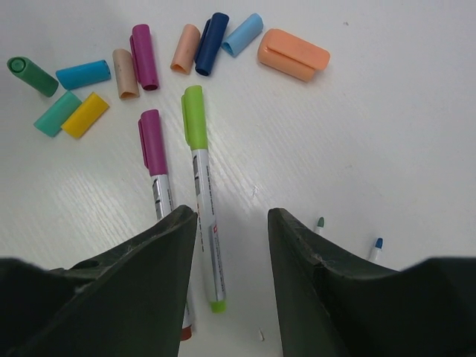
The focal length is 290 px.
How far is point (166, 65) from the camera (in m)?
0.196
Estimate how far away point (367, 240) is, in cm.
19.1
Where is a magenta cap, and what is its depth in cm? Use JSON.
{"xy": [149, 122], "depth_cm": 18.1}
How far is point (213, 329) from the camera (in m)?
0.179
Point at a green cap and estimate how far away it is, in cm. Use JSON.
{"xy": [192, 100], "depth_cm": 18.4}
